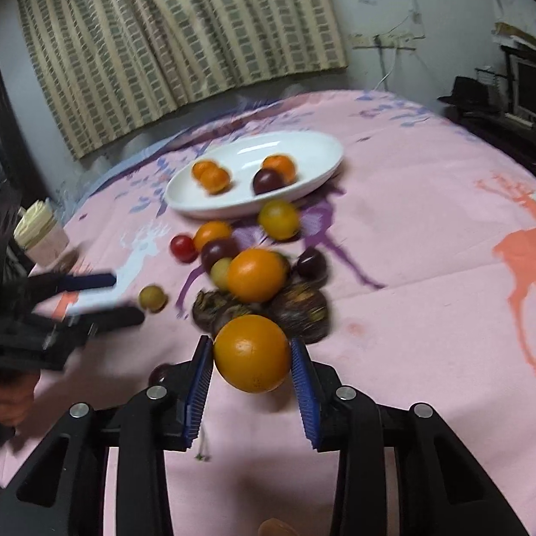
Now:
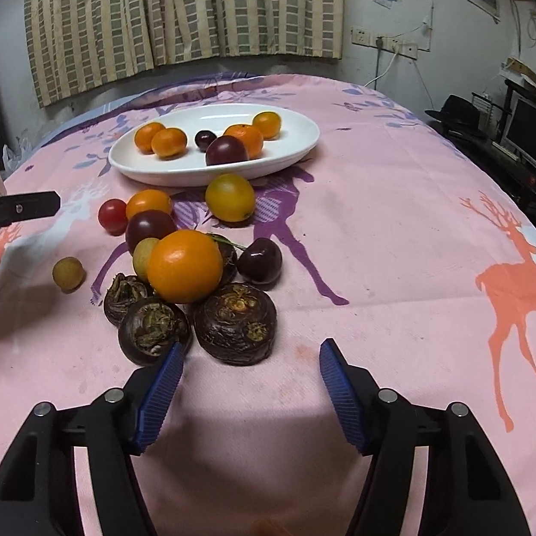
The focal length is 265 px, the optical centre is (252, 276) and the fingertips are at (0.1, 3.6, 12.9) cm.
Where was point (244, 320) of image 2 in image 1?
[306, 306]
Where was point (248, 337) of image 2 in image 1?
[311, 318]
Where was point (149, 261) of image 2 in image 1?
[228, 275]
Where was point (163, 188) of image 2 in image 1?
[220, 219]
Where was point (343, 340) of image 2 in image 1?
[384, 315]
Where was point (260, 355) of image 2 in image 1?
[321, 333]
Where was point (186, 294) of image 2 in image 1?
[262, 293]
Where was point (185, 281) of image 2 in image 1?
[259, 284]
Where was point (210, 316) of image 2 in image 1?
[279, 308]
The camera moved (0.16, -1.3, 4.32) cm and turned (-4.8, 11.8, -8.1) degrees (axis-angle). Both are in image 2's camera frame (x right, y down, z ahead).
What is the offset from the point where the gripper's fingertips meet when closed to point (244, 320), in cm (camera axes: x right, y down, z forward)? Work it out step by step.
Match in image 1: (306, 306)
Lens distortion: small
Without the rotation = (306, 306) rotated by (4.8, -11.8, 8.1) degrees = (248, 287)
Disparity in y = 287 - 320 = -33 px
Pixels from centre = 287 - 276 = 11 px
Depth = (focal length * move down - pixels from centre * move ahead) / disparity = (265 * (-1.3) - 11 * 4.32) / (-33) = (-344.5 - 47.52) / (-33) = -392.02 / (-33) = 11.9 cm
Right of the camera = (x - centre x) * depth / focal length = (244 - 252) * 11.9 / 265 = -0.4 cm
Down from the camera = (y - centre y) * depth / focal length = (320 - 276) * 11.9 / 265 = 2.0 cm
From the fingertips = (right, down, depth) - fingertips = (-0.4, 2.0, 11.9) - (0.1, 3.6, 12.9) = (-0.5, -1.6, -1.0) cm
If I closed now, would that point be between the fingertips? no
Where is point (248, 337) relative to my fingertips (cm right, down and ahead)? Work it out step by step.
Match in image 1: (311, 318)
Lens distortion: small
Without the rotation = (311, 318) rotated by (4.8, -11.8, 8.1) degrees = (251, 299)
Disparity in y = 299 - 337 = -38 px
Pixels from centre = 299 - 276 = 23 px
Depth = (focal length * move down - pixels from centre * move ahead) / disparity = (265 * (-1.3) - 23 * 4.32) / (-38) = (-344.5 - 99.36) / (-38) = -443.86 / (-38) = 11.7 cm
Right of the camera = (x - centre x) * depth / focal length = (248 - 252) * 11.7 / 265 = -0.2 cm
Down from the camera = (y - centre y) * depth / focal length = (337 - 276) * 11.7 / 265 = 2.7 cm
From the fingertips = (right, down, depth) - fingertips = (-0.2, 2.7, 11.7) - (0.1, 3.6, 12.9) = (-0.3, -0.9, -1.2) cm
If I closed now, would that point be between the fingertips? maybe
